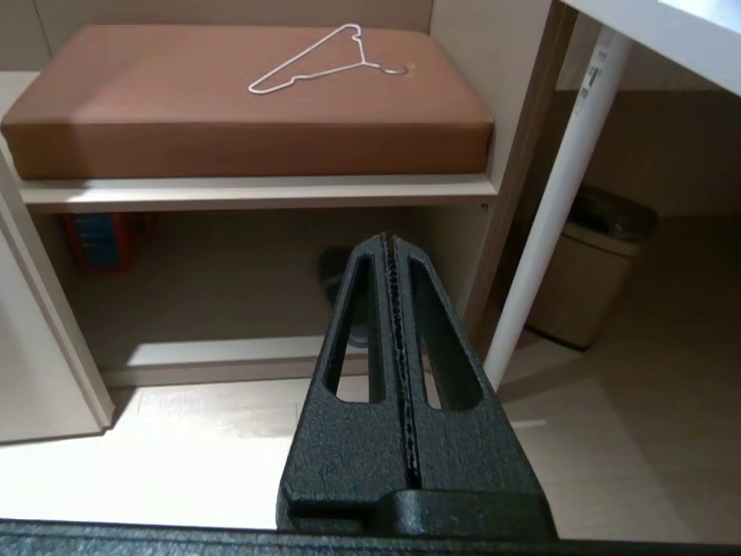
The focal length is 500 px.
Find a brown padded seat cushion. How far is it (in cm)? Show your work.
Location: (139, 109)
Edge pixels: (15, 103), (477, 96)
Apparent size = √((477 − 15)² + (103 − 96)²) = 462 px
Real size ≈ 67.2 cm
Distance = focal length × real size / apparent size = 500 × 67.2 / 462 = 72.7 cm
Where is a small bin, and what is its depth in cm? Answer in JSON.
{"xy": [609, 226], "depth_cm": 90.9}
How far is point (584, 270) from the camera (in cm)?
95.9
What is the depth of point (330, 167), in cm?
74.7
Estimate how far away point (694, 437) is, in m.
0.928
